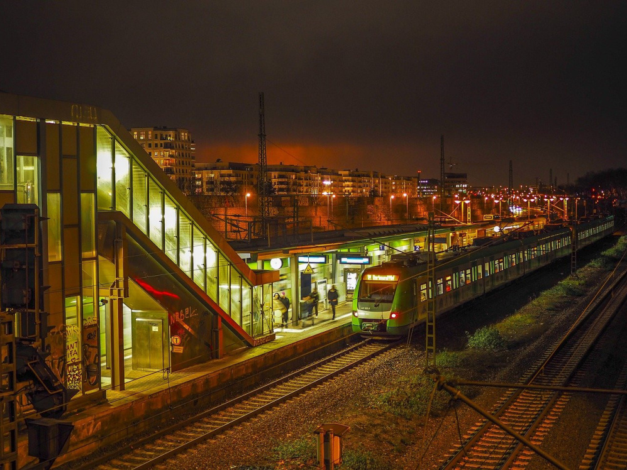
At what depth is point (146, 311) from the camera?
16.5 m

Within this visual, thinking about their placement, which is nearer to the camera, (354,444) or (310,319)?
(354,444)

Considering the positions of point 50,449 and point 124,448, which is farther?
point 124,448

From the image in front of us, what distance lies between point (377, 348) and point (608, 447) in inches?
365

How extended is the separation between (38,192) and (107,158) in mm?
2205

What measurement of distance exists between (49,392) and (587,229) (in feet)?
182

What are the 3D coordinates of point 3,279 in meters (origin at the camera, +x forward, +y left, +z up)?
(7.90, 3.92, -0.57)

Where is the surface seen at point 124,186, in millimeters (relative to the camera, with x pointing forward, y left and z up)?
(14990, 4533, 1167)

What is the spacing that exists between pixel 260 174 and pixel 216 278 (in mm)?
16028

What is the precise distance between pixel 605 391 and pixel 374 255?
2402 cm

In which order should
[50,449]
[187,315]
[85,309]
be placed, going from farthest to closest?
[187,315] → [85,309] → [50,449]

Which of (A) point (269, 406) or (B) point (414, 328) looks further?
(B) point (414, 328)

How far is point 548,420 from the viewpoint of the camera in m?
13.6

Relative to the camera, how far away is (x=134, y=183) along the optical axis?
15.4 meters

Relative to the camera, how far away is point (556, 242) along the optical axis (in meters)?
43.7

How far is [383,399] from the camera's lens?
14.6m

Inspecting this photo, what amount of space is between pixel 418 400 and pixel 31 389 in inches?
366

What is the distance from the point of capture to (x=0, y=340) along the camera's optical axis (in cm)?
694

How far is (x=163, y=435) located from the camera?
12819mm

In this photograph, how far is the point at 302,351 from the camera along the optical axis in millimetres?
19781

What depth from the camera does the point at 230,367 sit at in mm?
16514

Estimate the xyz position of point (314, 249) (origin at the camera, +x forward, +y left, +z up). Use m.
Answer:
(22.08, -0.04, -0.50)

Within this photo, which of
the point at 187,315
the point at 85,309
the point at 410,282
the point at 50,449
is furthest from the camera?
the point at 410,282
